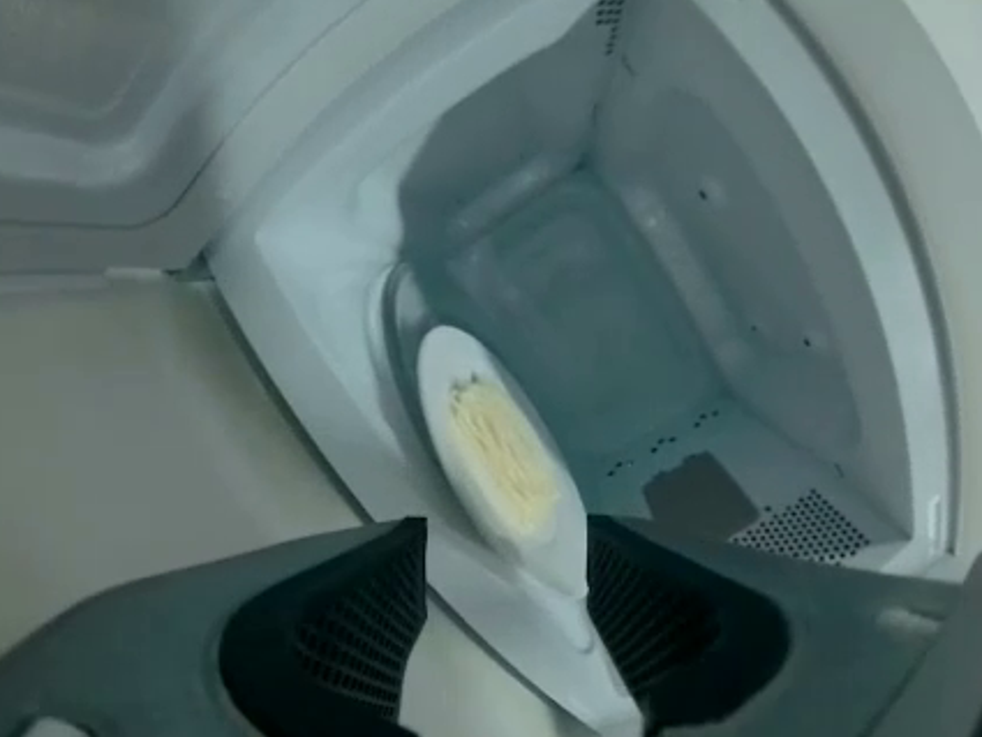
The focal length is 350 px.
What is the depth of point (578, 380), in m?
0.377
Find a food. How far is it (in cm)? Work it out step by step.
Location: (502, 449)
Edge pixels: (464, 382), (547, 529)
Size in pixels = √((547 − 464)² + (529 − 382)²) = 169 px
Actual size ≈ 8.9 cm
Depth = focal length × actual size / size in pixels = 350 × 8.9 / 169 = 18.4 cm
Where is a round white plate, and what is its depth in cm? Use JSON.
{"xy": [451, 356], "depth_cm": 18.1}
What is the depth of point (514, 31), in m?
0.100
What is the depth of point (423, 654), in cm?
12.5
